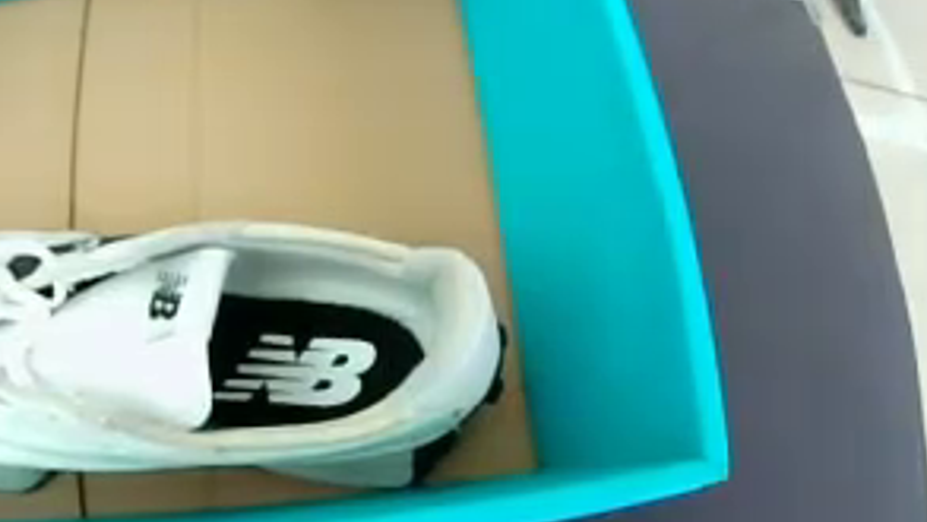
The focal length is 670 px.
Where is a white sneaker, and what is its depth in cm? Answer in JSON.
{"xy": [7, 362], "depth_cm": 18.9}
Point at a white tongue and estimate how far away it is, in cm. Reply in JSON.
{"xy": [128, 346], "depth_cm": 18.6}
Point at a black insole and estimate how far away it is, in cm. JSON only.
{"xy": [289, 362], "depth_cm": 25.3}
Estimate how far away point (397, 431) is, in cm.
19.6
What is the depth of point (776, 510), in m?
0.327
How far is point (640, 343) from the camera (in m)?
0.212
